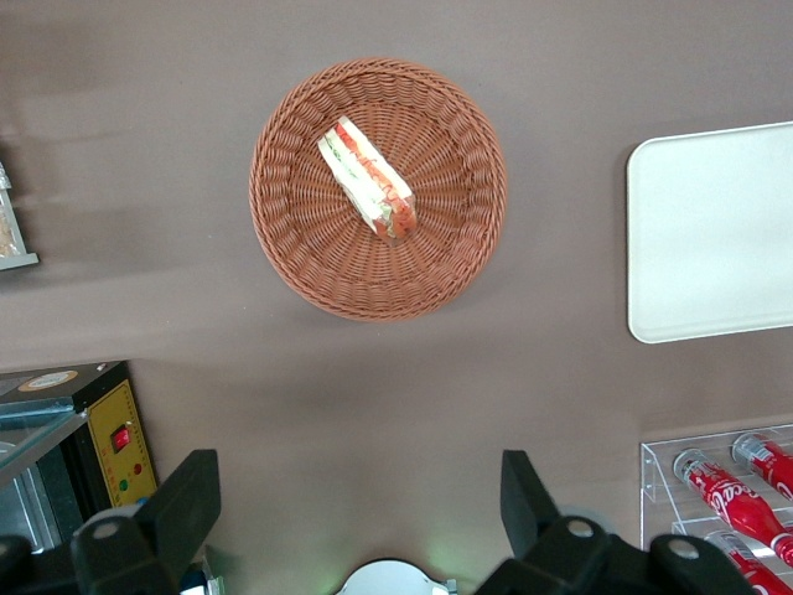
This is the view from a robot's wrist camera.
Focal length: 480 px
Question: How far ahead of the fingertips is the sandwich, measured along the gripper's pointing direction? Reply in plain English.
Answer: 35.9 centimeters from the fingertips.

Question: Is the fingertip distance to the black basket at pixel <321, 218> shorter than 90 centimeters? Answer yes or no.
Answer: This image doesn't seem to have a black basket in it.

